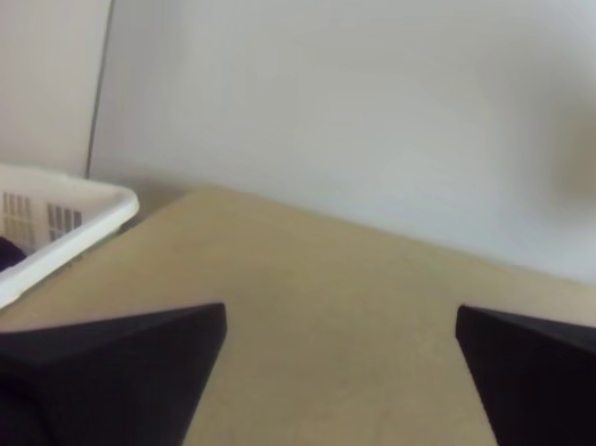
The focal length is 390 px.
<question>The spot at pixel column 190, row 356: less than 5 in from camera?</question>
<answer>Yep.</answer>
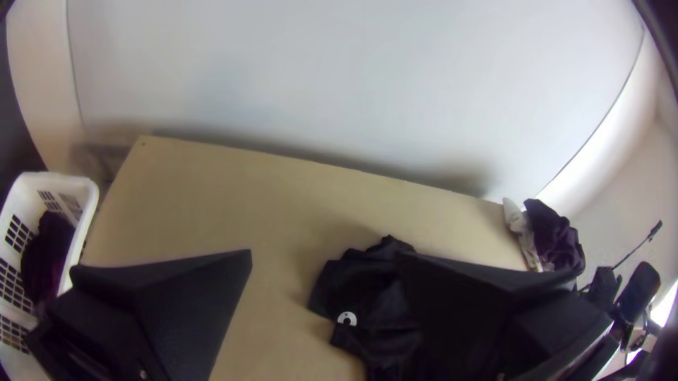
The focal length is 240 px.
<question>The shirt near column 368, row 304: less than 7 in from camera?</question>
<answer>Nope.</answer>
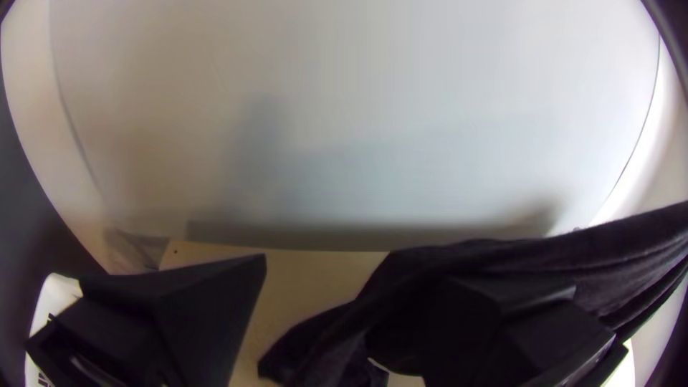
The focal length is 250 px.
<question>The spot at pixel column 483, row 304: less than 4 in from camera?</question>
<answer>Yep.</answer>
